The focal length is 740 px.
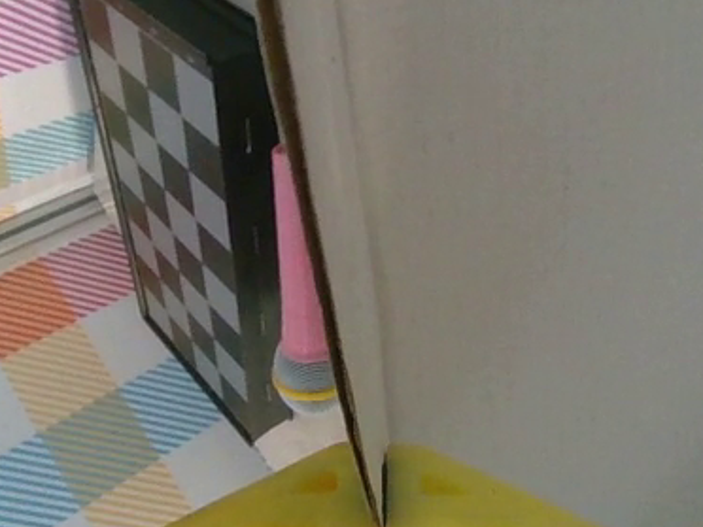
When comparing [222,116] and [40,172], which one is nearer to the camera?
[222,116]

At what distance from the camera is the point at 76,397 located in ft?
2.574

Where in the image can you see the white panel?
(622, 129)

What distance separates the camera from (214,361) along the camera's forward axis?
593 mm

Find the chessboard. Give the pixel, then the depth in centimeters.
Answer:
(178,186), 48.0 centimeters

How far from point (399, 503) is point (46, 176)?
0.784 meters

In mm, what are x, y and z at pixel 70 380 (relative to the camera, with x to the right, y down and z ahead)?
(-292, 121, 789)

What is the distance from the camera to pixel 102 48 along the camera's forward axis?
47.6cm

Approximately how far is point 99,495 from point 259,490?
0.742 m

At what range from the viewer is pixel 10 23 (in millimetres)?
563

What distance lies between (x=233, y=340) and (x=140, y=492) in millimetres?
317

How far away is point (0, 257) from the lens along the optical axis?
81.2 cm

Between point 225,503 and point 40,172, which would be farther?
point 40,172

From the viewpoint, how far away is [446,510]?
7.5 cm

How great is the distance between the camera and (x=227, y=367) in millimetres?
571

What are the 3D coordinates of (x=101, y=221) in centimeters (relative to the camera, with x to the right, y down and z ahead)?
(-29.0, -4.9, 86.3)

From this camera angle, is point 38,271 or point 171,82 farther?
point 38,271

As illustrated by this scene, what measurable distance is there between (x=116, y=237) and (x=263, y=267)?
44.4 cm

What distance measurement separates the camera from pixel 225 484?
0.791m
